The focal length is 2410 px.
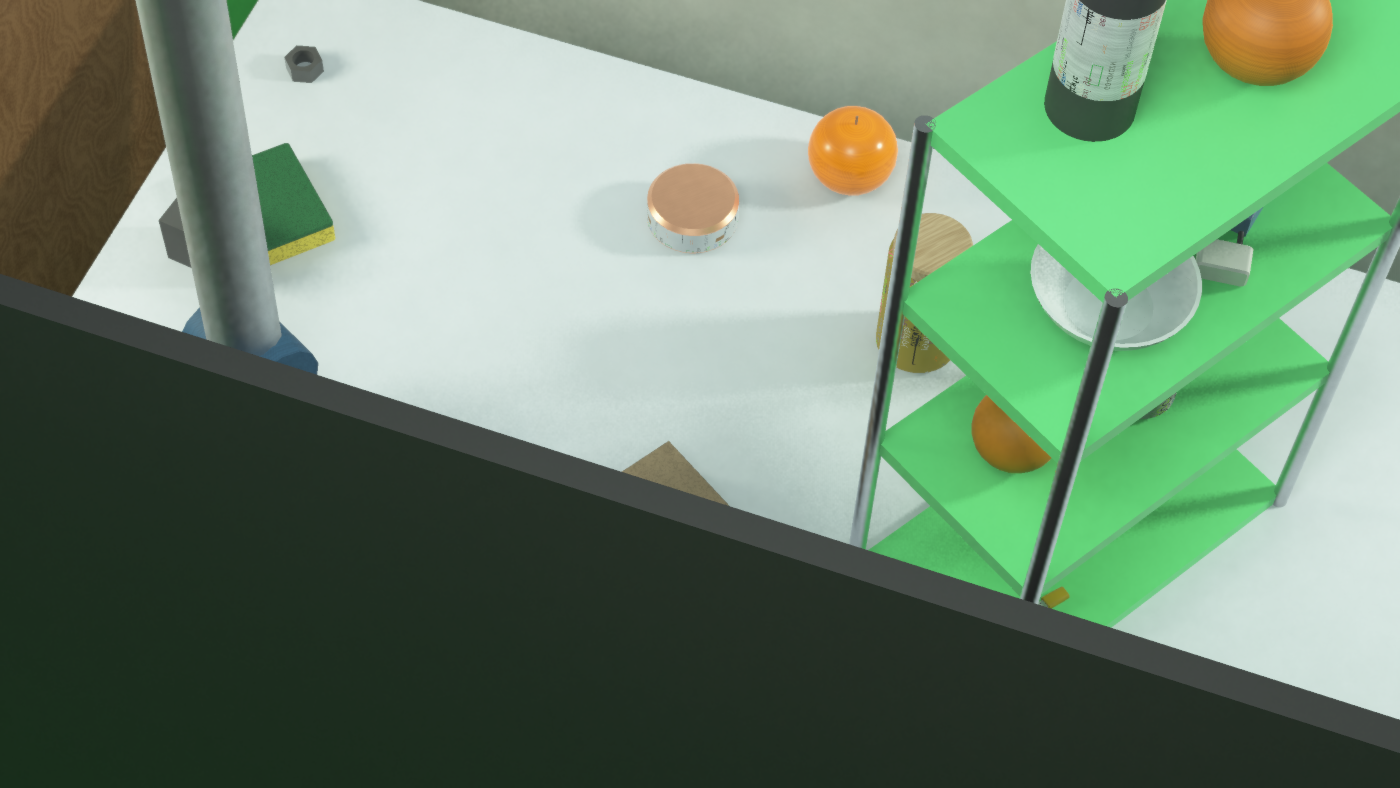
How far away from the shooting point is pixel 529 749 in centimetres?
170.1

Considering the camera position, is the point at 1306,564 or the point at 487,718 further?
the point at 1306,564

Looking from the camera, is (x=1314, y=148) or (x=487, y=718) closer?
(x=1314, y=148)

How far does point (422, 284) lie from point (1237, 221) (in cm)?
88.9

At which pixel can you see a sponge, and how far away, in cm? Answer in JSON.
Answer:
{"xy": [289, 205], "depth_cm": 221.0}

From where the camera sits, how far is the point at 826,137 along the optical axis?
7.286 ft

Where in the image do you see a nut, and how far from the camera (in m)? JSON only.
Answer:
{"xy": [305, 71], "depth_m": 2.316}

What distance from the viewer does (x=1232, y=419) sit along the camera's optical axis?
189.6cm

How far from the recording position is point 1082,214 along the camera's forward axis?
1.527m

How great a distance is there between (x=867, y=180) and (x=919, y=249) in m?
0.193

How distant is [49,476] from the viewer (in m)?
1.614

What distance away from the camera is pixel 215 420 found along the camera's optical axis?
4.819ft

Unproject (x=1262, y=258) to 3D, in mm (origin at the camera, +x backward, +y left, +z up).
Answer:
(-1748, -408, 98)

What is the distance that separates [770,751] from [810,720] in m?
0.066

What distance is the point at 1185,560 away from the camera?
6.697 feet

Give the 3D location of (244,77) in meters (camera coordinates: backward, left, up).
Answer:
(-2.332, 0.441, 0.306)

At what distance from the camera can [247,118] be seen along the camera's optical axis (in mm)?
2303

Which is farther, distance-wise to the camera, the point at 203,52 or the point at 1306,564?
the point at 1306,564

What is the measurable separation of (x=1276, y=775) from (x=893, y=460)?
1.829ft
